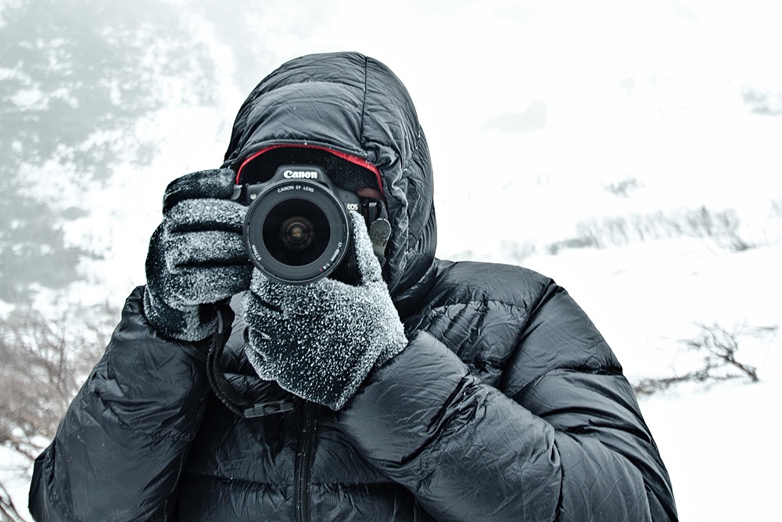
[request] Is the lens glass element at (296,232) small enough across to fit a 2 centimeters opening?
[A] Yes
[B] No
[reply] B
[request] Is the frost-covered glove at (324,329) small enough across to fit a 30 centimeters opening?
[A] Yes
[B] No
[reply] A
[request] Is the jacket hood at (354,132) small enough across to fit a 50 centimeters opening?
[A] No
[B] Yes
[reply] B
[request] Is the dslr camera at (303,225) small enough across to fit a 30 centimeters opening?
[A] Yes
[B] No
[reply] A
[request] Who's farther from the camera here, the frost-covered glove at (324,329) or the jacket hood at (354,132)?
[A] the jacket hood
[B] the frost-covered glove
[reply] A
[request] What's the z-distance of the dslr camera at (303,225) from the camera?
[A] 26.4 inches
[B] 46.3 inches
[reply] A
